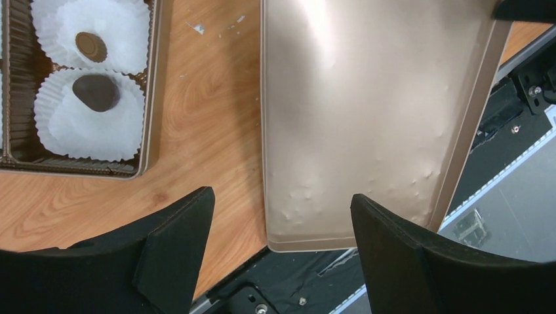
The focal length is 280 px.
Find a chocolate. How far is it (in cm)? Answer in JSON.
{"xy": [95, 87], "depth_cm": 24.3}
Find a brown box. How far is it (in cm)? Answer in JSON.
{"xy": [27, 67], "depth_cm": 22.3}
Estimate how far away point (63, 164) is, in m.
0.226
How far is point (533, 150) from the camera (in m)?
0.382
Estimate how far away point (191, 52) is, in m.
0.273
